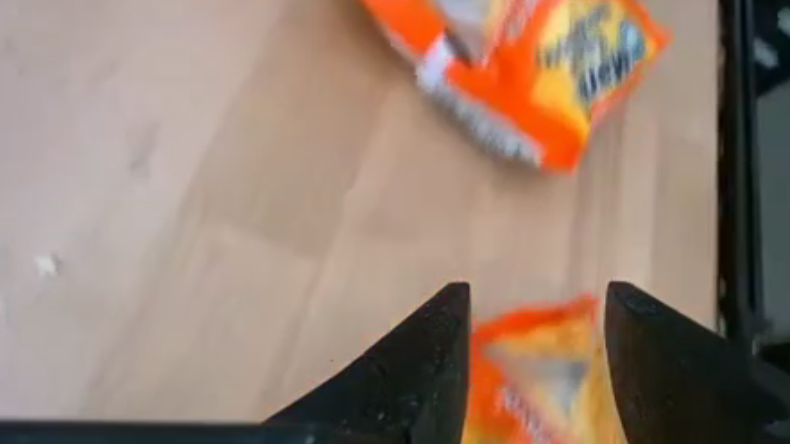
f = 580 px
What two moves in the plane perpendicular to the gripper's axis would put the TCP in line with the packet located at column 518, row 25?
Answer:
right 0.4 centimeters / up 4.3 centimeters
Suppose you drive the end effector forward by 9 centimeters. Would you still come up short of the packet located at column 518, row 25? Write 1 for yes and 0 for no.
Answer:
1
